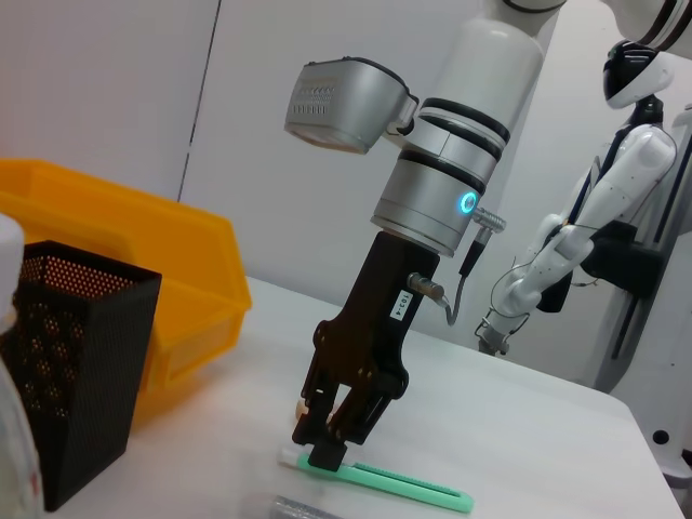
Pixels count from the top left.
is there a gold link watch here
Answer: no
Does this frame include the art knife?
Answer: yes
